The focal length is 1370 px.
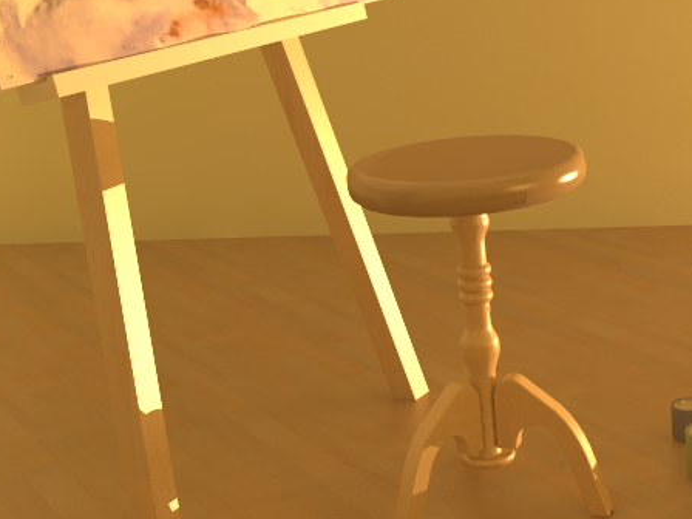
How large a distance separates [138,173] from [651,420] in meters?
2.06

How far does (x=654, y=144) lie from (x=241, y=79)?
1147 mm

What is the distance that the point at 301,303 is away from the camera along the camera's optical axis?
327 centimetres

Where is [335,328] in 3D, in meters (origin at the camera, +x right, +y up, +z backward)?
(-0.02, -0.15, -3.06)

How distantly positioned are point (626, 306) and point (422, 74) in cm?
100

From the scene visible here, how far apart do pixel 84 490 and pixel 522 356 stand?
3.02 ft

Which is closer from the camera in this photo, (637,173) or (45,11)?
(45,11)

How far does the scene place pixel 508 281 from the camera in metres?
3.26

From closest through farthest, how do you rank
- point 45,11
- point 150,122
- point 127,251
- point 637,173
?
point 45,11 → point 127,251 → point 637,173 → point 150,122

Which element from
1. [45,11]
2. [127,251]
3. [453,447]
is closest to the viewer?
[45,11]

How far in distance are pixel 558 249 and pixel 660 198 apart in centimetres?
33

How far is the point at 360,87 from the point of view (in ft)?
12.3

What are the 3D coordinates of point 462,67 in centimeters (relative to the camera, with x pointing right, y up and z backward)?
(31, 51, -364)

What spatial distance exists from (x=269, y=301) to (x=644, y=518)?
1.47 m

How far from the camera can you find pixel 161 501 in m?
1.99

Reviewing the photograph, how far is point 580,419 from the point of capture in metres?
2.41

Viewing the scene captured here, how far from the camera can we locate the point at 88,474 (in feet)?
7.90

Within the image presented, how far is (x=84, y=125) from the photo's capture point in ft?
6.46

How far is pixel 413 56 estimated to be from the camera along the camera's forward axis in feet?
12.0

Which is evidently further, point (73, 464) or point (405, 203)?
point (73, 464)

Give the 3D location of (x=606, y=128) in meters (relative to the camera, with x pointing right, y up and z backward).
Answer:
(0.68, 0.34, -3.58)

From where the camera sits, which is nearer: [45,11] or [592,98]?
[45,11]

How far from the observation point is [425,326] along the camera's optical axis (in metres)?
3.00
